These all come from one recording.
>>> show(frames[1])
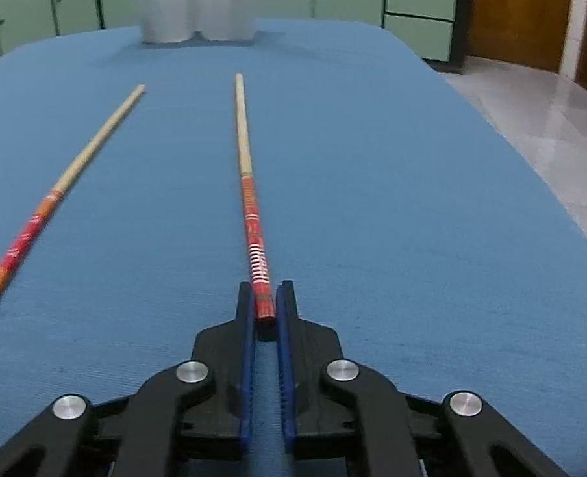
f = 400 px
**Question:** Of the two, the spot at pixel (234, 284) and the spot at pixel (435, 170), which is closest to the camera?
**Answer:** the spot at pixel (234, 284)

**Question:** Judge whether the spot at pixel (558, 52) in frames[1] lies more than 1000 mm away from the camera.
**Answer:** yes

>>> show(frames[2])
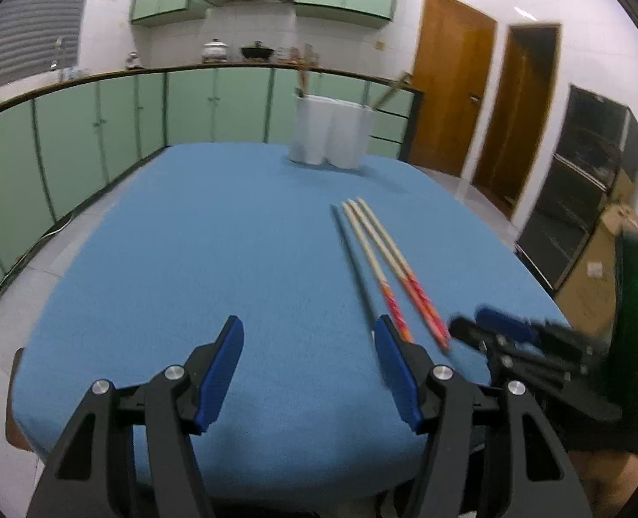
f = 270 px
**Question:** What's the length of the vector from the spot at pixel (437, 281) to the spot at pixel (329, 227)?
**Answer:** 132 mm

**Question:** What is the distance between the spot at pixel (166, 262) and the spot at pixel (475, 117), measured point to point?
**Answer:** 3232 mm

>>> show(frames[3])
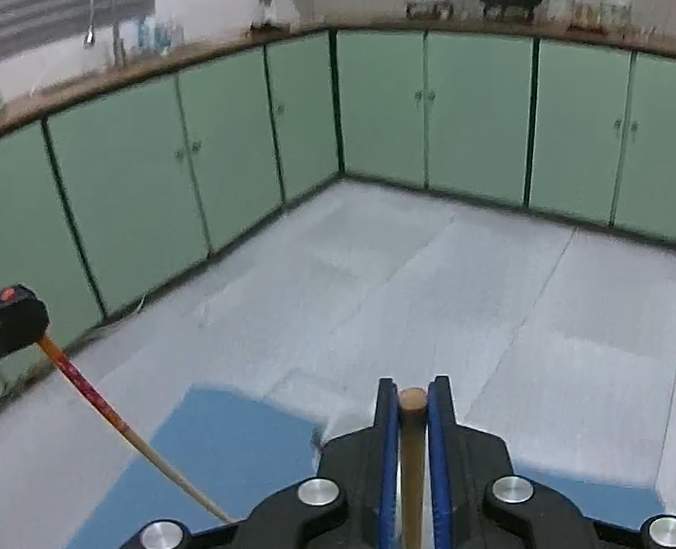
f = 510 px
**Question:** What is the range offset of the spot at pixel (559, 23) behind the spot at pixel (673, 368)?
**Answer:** 504 mm

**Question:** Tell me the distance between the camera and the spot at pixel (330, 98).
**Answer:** 2292 mm

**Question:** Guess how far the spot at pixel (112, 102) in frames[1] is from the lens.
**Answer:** 269 mm

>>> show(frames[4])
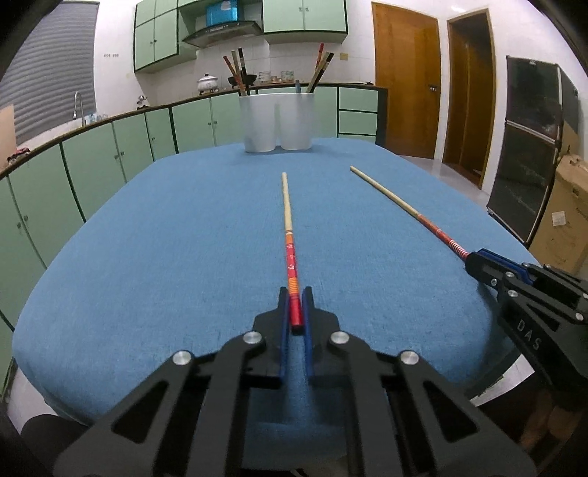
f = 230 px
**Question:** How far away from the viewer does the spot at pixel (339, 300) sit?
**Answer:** 128 mm

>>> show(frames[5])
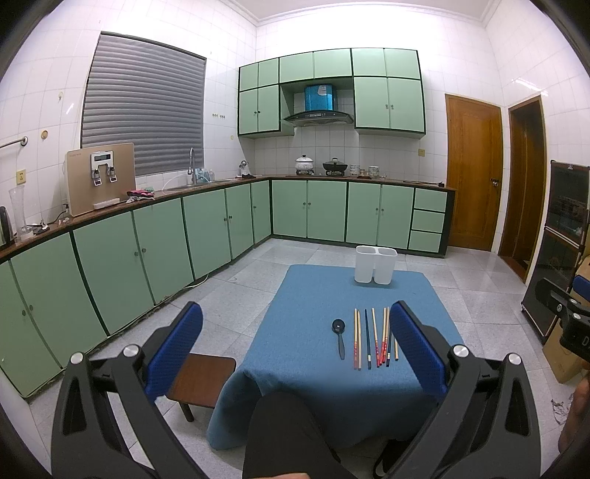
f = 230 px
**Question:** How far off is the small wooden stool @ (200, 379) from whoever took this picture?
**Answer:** 670 mm

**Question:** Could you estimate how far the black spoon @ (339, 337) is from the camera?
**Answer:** 547 mm

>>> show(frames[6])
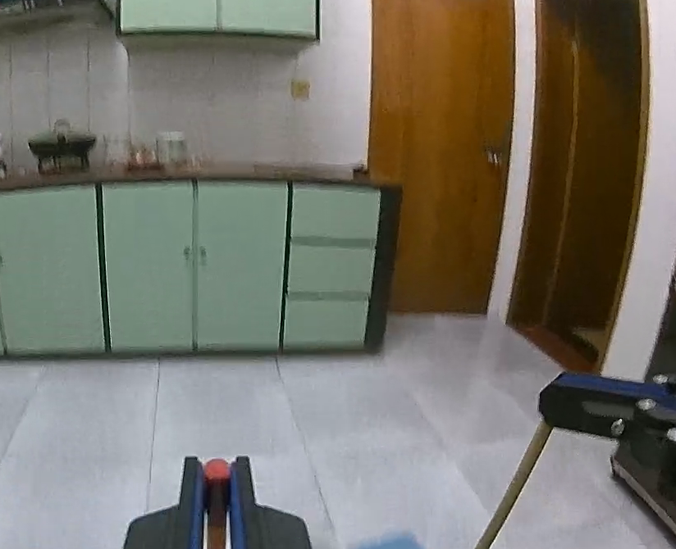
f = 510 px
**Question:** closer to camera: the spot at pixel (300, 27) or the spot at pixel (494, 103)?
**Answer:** the spot at pixel (300, 27)

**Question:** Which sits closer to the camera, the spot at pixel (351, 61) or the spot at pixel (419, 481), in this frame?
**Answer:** the spot at pixel (419, 481)

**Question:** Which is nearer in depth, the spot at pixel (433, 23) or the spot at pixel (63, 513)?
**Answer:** the spot at pixel (63, 513)

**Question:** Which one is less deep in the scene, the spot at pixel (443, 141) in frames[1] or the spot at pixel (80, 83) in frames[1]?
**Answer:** the spot at pixel (443, 141) in frames[1]

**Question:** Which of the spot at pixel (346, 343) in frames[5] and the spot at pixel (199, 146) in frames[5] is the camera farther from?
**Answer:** the spot at pixel (199, 146) in frames[5]

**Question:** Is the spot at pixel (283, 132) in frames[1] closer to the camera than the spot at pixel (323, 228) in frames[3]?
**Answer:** yes

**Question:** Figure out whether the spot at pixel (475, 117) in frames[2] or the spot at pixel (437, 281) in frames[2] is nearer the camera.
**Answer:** the spot at pixel (437, 281) in frames[2]

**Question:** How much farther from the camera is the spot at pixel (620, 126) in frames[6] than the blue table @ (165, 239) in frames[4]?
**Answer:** 2557 mm

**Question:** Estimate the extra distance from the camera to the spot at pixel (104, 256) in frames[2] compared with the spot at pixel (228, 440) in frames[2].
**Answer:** 88 mm

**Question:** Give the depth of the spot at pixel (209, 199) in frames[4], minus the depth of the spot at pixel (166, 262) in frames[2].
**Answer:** 42 mm

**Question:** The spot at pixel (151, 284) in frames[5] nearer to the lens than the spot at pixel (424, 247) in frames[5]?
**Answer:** yes

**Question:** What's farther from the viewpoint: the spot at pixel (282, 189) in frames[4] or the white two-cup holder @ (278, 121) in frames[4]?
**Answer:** the white two-cup holder @ (278, 121) in frames[4]

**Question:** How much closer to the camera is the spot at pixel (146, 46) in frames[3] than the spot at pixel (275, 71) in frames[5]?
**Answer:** 341 mm

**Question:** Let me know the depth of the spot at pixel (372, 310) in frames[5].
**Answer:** 655 mm

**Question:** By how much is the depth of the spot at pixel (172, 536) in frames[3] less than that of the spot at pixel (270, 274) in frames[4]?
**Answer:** 79 mm

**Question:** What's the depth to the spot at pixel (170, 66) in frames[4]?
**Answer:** 1874 mm

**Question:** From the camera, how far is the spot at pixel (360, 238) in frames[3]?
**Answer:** 2016 mm

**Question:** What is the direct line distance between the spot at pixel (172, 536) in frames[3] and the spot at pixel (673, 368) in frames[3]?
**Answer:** 1512 mm

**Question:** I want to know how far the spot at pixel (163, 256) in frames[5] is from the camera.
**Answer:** 1408 mm

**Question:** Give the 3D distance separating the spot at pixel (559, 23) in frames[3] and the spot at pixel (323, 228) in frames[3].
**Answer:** 1299 mm

